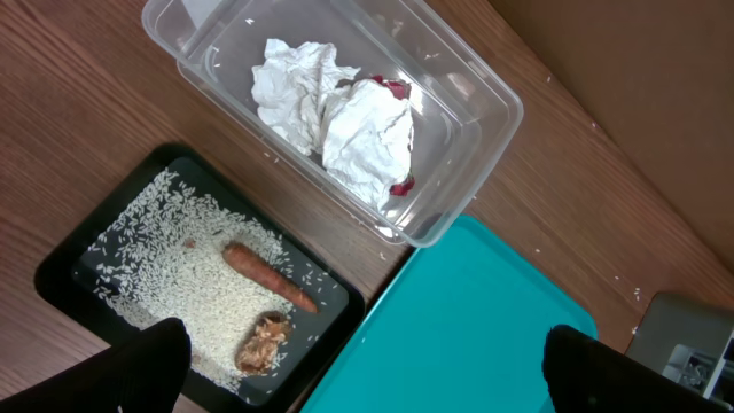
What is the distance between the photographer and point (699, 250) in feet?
1.896

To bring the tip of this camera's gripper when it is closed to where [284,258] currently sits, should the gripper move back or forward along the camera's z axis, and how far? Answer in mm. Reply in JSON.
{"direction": "forward", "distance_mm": 321}

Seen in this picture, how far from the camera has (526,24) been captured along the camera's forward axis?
470mm

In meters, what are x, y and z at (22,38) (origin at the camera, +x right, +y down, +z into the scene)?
(-0.332, -0.163, 0.354)

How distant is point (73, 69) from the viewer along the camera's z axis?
0.365 meters

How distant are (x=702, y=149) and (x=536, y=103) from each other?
19.7 cm

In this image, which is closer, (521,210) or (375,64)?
(375,64)

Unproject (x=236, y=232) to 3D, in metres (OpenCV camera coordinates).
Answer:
(-0.143, 0.026, 0.403)

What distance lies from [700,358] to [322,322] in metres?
0.482

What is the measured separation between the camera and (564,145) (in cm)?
51.2

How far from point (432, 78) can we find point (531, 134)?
6.43 inches

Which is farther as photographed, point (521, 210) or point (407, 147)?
point (521, 210)

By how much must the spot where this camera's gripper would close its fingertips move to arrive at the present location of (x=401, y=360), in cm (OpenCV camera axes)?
(4.1, 15.3, 35.9)

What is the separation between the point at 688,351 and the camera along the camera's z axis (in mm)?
484

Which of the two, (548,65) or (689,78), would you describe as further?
(548,65)

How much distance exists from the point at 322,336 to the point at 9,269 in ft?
1.028

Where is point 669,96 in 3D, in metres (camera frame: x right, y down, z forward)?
(0.340, -0.126, 0.417)

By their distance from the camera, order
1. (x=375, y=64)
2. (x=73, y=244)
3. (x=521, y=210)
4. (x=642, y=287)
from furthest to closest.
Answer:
1. (x=642, y=287)
2. (x=521, y=210)
3. (x=375, y=64)
4. (x=73, y=244)

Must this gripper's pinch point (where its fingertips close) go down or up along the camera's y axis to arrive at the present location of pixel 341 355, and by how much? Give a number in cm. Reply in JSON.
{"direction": "down", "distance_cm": 13.5}

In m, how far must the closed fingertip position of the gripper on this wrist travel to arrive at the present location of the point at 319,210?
0.339

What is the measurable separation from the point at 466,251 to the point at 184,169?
342mm

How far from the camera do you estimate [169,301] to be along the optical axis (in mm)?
388

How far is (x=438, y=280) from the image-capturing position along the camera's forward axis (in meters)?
0.464

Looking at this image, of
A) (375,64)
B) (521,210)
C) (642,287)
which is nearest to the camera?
(375,64)

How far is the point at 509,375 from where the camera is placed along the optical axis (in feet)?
1.618

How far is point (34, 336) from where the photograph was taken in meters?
0.359

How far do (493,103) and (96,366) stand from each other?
39.6 cm
